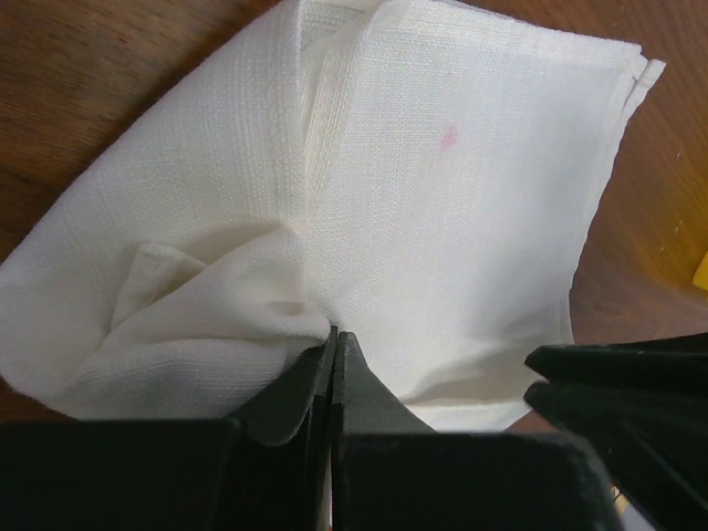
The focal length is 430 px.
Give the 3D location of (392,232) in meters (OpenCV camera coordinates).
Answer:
(0.011, -0.012, 0.147)

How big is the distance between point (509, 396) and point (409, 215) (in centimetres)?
13.8

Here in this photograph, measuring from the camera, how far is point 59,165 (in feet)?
0.285

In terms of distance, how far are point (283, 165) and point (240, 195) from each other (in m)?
0.013

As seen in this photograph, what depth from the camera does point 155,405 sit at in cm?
9.7

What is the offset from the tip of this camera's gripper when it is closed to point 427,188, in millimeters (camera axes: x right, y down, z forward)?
(31, -52, 2)

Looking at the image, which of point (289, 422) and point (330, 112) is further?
point (330, 112)

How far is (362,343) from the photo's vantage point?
0.527ft

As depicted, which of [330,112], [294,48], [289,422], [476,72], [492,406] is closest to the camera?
[289,422]

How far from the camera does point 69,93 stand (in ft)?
0.273

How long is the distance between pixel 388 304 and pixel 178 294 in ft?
0.270

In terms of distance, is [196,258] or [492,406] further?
[492,406]

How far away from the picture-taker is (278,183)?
107 mm

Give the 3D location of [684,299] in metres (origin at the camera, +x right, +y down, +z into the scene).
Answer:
(0.329, 0.031, 0.434)

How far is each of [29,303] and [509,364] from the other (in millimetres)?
212

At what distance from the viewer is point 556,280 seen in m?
0.232

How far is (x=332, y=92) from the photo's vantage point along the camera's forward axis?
0.376 ft

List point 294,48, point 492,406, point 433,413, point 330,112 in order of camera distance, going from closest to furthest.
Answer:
point 294,48 → point 330,112 → point 433,413 → point 492,406

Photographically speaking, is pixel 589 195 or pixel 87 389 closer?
pixel 87 389

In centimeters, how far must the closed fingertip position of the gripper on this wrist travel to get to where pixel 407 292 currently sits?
3.5

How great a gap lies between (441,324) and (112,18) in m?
0.154

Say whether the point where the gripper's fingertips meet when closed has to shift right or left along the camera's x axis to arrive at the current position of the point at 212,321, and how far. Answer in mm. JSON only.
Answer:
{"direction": "left", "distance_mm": 26}

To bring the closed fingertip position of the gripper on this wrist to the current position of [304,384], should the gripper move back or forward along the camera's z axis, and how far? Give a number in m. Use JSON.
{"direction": "back", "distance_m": 0.053}

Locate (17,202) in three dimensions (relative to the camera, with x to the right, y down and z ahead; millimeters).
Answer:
(-69, -13, 85)

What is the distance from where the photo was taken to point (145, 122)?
0.090m

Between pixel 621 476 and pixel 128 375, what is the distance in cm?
18.2

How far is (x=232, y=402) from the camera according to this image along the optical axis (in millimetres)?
101
